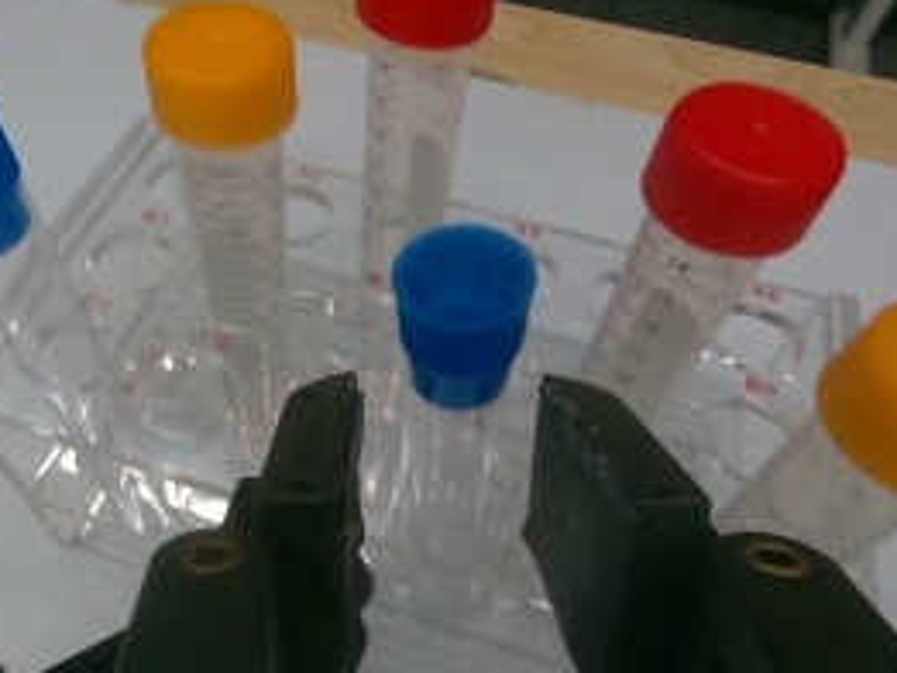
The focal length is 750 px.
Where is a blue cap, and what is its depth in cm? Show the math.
Location: (462, 269)
Opposite edges: (400, 317), (527, 317)
Size in pixels = 527 − 400 = 127 px
Physical size ≈ 1.1 cm
Depth = focal length × physical size / size in pixels = 750 × 1.1 / 127 = 6.5 cm
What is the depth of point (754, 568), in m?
0.07
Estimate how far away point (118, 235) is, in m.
0.15
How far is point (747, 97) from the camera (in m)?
0.09
